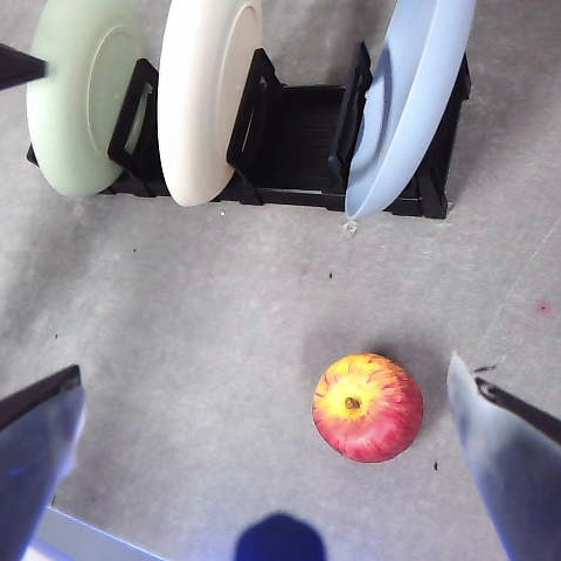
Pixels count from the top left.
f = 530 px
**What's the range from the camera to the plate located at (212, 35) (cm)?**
About 35.9 cm.

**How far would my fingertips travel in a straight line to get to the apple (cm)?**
I estimate 22.0 cm.

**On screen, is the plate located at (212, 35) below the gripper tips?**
No.

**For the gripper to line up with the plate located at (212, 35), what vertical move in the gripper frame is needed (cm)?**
I'd say 9.7 cm up.

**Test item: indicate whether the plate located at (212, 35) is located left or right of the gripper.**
From what I can see, left.

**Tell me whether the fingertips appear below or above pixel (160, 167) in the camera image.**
The fingertips appear below pixel (160, 167) in the camera image.

